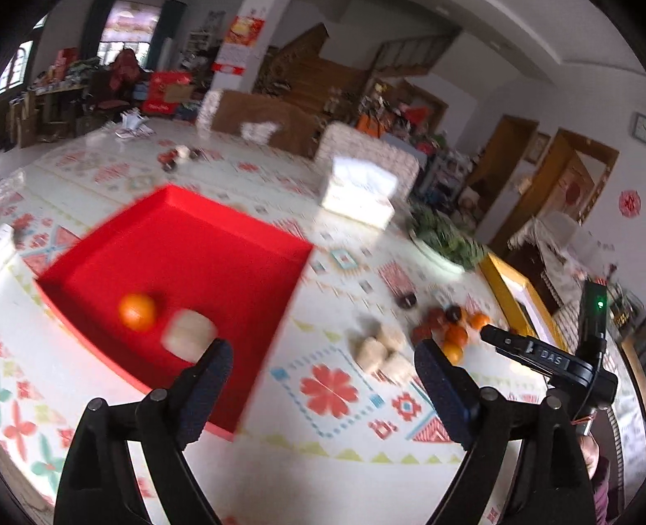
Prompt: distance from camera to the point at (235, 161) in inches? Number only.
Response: 20.5

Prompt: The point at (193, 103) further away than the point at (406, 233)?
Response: yes

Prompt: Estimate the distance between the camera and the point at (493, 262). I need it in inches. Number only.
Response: 21.4

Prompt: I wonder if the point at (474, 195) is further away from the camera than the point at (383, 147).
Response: yes

